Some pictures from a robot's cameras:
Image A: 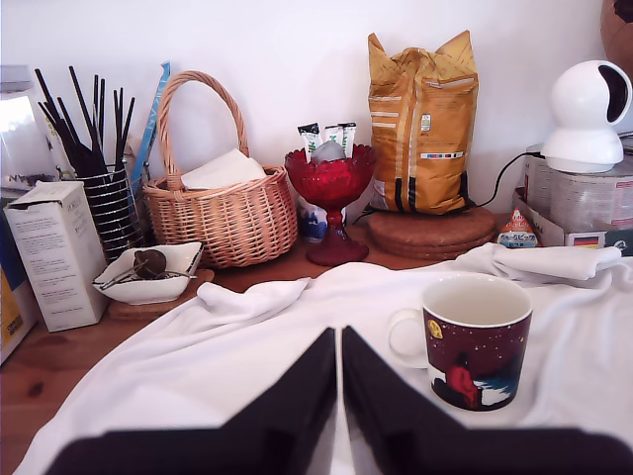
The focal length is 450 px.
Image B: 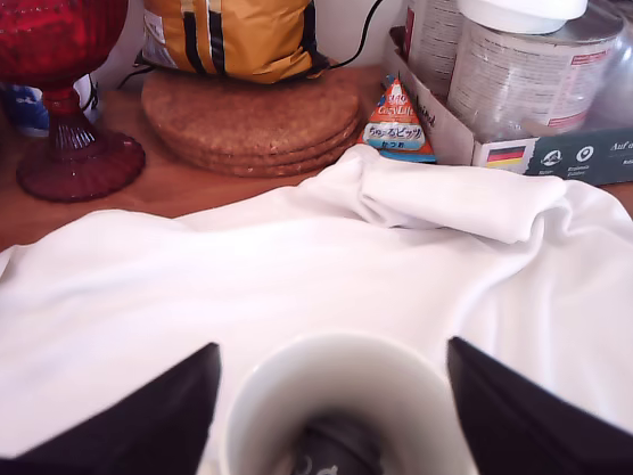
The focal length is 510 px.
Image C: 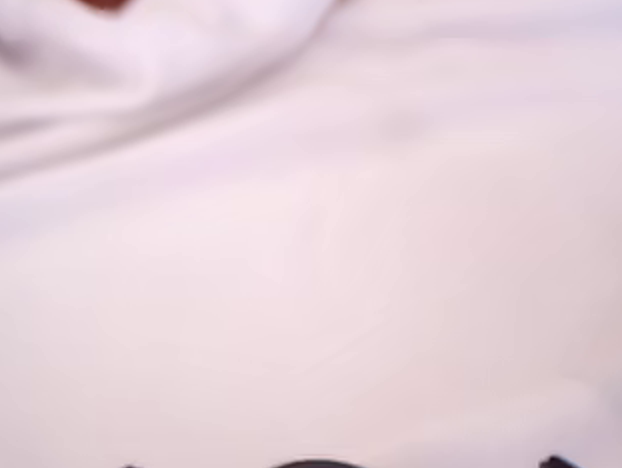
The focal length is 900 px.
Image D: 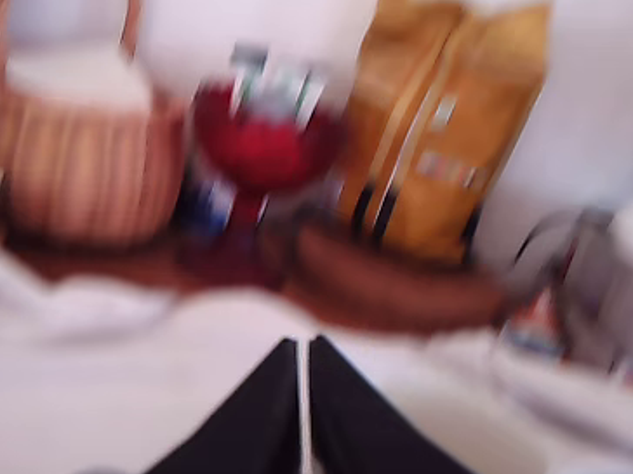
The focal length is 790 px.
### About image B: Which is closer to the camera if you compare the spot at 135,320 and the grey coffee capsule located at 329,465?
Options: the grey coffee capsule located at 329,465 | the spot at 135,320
the grey coffee capsule located at 329,465

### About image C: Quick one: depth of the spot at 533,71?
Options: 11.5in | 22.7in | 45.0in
11.5in

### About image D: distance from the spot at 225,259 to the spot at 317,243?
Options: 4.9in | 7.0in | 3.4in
3.4in

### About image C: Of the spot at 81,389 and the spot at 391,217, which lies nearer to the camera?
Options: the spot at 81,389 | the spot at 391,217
the spot at 81,389

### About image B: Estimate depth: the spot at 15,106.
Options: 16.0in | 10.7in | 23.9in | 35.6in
16.0in

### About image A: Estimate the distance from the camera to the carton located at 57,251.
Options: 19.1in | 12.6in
19.1in

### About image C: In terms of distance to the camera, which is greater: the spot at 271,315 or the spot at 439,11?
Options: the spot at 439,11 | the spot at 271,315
the spot at 439,11

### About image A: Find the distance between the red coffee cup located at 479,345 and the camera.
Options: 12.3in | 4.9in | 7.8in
12.3in

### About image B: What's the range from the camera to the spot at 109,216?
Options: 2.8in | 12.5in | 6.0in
12.5in

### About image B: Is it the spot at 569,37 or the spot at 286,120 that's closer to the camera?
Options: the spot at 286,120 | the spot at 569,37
the spot at 569,37

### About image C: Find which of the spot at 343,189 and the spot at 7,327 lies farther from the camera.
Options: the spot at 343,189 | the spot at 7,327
the spot at 343,189

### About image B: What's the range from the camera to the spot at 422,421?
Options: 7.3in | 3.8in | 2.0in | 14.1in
7.3in

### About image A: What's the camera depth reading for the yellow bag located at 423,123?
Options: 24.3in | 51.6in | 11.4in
24.3in

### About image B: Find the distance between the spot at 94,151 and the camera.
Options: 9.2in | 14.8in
14.8in

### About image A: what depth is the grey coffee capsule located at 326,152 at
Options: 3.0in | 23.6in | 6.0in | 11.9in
23.6in

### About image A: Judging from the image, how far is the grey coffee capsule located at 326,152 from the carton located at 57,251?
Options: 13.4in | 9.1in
13.4in

